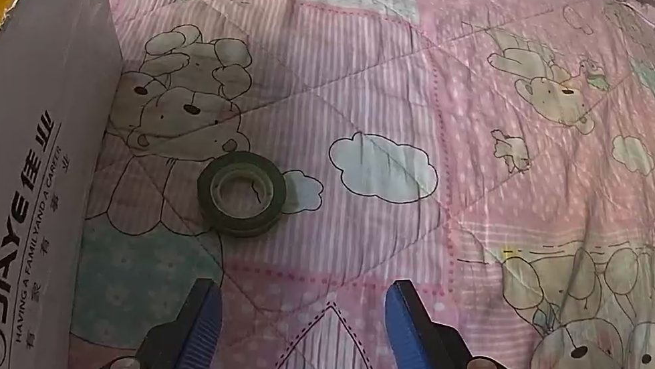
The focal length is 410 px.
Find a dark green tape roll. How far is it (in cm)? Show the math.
Position in the image: (237, 165)
Opposite edges: (197, 188), (285, 200)
Size in the image = sqrt((285 - 197)**2 + (200 - 188)**2) = 89 px
Actual size ~ 4.8 cm
Depth = focal length * actual size / size in the image = 410 * 4.8 / 89 = 22.1 cm
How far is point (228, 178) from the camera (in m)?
0.23
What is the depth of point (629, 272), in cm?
23.2
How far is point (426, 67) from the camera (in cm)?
29.2
